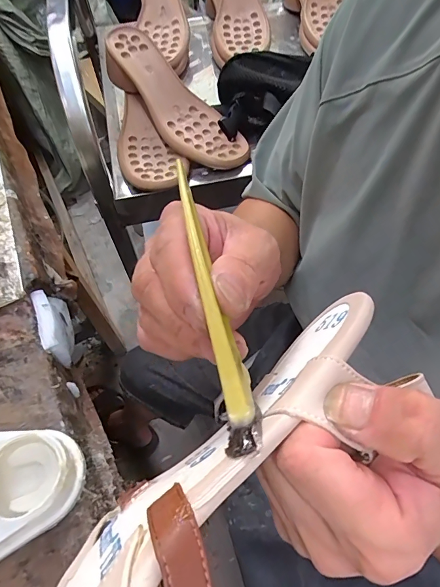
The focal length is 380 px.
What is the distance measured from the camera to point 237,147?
1.701 feet

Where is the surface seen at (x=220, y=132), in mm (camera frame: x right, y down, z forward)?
(1, -222, 528)

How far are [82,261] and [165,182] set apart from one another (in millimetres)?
856

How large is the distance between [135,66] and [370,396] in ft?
1.73

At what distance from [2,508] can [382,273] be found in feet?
1.21

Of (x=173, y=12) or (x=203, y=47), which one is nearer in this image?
(x=173, y=12)

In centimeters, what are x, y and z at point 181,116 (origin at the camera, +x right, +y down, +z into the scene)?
(-5.2, -24.0, 52.0)

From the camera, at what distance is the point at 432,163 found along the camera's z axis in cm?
23.3

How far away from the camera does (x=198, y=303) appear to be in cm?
15.0

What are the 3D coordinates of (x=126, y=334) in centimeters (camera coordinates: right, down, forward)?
(-29.3, 12.8, 119.2)

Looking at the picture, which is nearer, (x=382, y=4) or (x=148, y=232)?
(x=382, y=4)

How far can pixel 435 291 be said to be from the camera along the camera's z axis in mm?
260

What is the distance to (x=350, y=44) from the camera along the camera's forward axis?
26.5 cm

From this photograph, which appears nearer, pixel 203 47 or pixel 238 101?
pixel 238 101

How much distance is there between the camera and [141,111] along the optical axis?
1.778ft

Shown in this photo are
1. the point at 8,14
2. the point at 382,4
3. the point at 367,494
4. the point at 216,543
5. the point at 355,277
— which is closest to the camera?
the point at 367,494

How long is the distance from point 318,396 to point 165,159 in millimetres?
443

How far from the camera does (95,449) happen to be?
1.422 feet

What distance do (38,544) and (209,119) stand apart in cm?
52.2

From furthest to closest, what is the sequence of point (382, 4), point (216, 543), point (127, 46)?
point (216, 543), point (127, 46), point (382, 4)

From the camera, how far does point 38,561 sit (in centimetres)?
32.3

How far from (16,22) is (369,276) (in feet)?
4.59

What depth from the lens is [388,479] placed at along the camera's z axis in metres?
0.13
